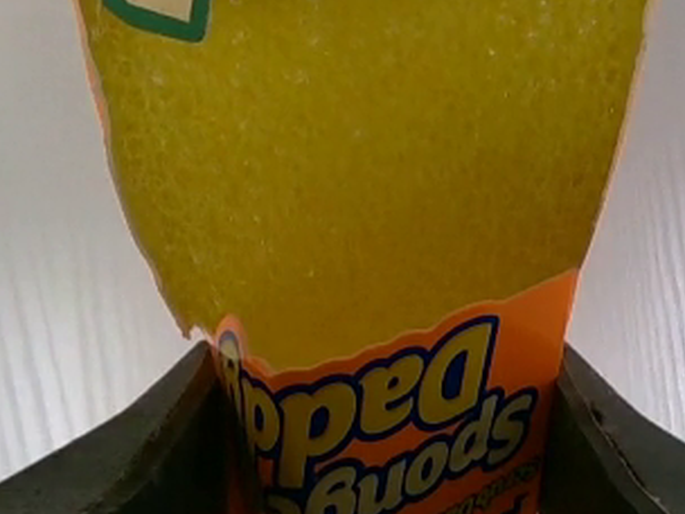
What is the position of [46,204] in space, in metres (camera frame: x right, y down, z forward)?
(-0.081, -0.015, 0.248)

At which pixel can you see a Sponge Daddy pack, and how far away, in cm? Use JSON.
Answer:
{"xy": [366, 143], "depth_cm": 9.2}

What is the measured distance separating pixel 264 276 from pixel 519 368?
3.5cm

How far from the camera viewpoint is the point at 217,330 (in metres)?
0.102

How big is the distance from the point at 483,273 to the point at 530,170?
1.3cm

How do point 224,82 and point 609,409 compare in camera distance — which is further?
point 609,409

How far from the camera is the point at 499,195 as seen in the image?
0.098 m

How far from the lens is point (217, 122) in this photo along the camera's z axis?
0.091m

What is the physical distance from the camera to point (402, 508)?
0.374ft

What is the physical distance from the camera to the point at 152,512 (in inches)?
3.32

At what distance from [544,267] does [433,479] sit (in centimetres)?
3.1

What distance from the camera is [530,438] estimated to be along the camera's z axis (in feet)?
0.385

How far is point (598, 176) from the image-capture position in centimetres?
10.0

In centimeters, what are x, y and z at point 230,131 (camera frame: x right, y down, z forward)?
(-1.1, -1.3, 9.1)

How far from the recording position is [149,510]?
0.275 feet

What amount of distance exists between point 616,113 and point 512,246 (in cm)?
1.9
